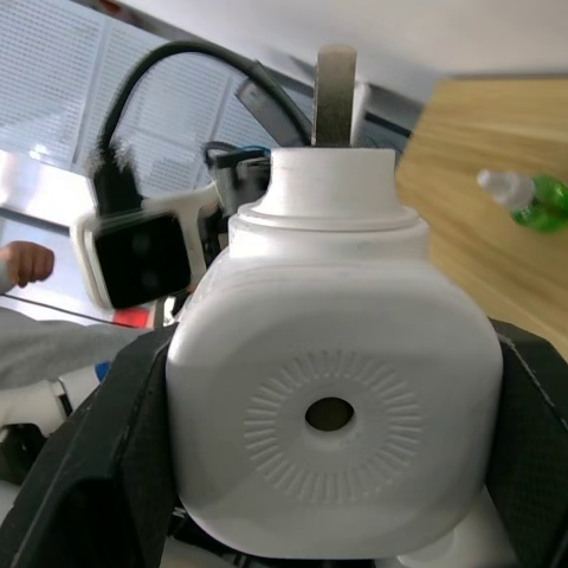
The white cap located at x=511, y=189 is approximately 0.024 m in width.
The maximum extent of the white cap located at x=511, y=189 is roughly 0.038 m.
In this image, the depth of the green bottle located at x=540, y=201 is roughly 0.359 m.
Relative to the camera, the white cap located at x=511, y=189 sits at a depth of 0.349 m.
